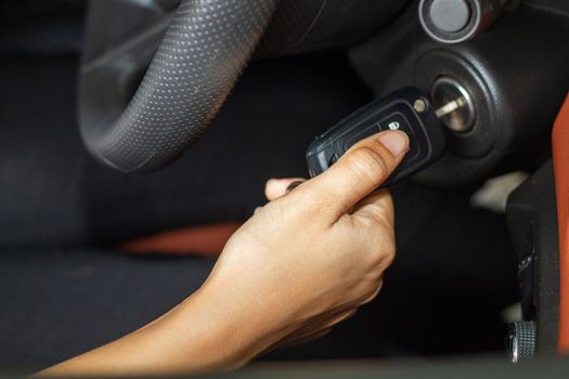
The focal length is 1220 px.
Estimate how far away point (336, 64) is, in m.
0.808
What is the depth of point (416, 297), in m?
0.752
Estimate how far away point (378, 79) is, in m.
0.716
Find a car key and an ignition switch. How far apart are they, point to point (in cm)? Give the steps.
Car key: at (383, 119), depth ≈ 62.6 cm
Ignition switch: at (453, 104), depth ≈ 64.7 cm
Gap in the image plane ≈ 4.0 cm
Depth gap = 64.7 − 62.6 = 2.1 cm
Distance = √(gap in the image plane² + depth gap²) = √(4.0² + 2.1²) = 4.5 cm
